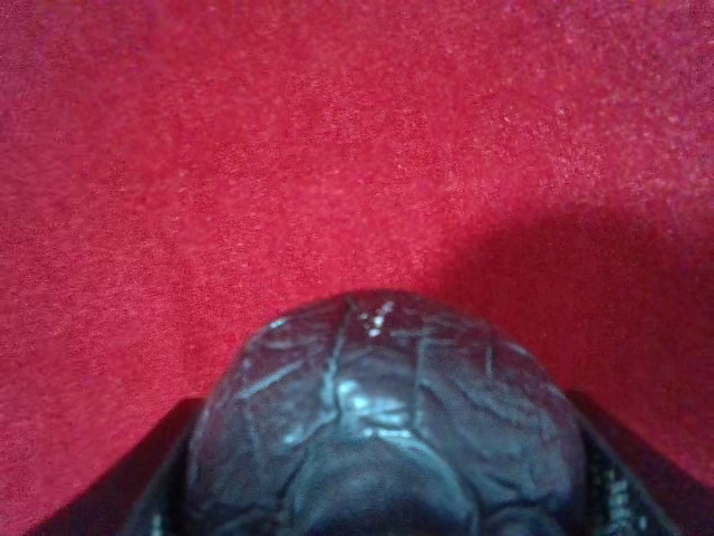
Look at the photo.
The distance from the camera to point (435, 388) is 86 mm.
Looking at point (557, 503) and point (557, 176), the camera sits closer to point (557, 503).
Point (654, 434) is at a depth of 184 mm.
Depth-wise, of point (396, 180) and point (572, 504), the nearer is point (572, 504).
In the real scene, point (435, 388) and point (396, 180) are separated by 93 mm, point to point.
